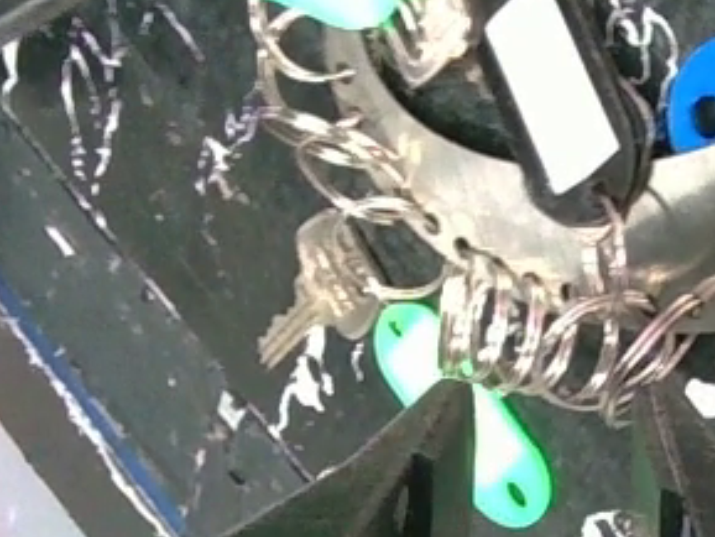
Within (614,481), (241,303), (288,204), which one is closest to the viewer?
(614,481)

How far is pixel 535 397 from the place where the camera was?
187mm

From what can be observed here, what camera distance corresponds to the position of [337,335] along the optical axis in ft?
0.76

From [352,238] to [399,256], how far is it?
12 millimetres

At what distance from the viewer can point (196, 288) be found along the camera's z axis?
269 mm

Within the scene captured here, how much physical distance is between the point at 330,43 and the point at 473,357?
61mm

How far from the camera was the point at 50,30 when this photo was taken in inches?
11.05

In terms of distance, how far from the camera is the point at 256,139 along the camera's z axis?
9.07 inches

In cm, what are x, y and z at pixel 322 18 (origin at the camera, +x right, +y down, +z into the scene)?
(-0.5, -4.4, 19.6)

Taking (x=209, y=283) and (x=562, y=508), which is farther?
(x=209, y=283)

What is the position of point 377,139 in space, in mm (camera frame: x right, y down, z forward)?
(4, -23, 192)

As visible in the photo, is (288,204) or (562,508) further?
(288,204)

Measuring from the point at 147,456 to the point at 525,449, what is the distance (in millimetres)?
161

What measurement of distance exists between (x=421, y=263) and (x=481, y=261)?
2.4 centimetres

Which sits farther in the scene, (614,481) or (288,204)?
(288,204)

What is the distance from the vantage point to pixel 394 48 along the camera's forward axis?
0.601 ft

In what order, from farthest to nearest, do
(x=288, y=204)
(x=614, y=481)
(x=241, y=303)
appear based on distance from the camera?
1. (x=241, y=303)
2. (x=288, y=204)
3. (x=614, y=481)

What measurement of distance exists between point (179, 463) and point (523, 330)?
164 millimetres

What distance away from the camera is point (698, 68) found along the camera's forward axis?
0.14m

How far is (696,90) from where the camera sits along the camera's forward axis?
5.45 inches

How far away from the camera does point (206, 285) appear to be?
264mm

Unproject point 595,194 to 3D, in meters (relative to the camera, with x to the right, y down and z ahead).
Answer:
(0.034, -0.011, 0.150)

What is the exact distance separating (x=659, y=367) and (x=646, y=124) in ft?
0.12
